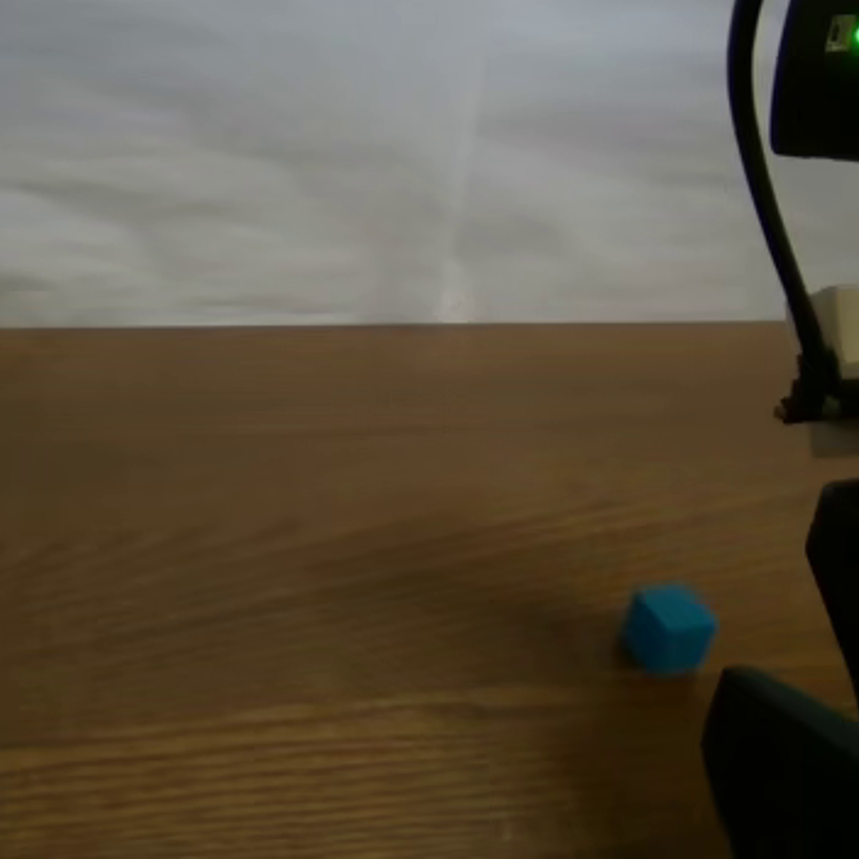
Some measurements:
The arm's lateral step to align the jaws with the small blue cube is 0.144 metres to the right.
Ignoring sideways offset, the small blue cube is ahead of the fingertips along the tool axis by 0.199 metres.
